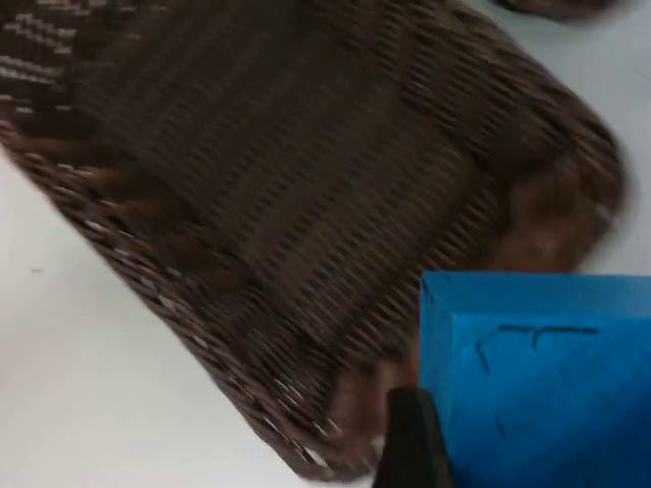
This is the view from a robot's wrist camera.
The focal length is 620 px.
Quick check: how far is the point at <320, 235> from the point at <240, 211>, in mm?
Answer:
Looks like 44 mm.
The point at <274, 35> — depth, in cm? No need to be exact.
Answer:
Roughly 33 cm.
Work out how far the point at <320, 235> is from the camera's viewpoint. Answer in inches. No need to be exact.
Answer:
12 in.
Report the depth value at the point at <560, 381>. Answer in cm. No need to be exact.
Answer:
9 cm or so.
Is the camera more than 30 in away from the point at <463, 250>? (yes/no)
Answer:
No.
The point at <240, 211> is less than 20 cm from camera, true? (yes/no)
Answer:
No.
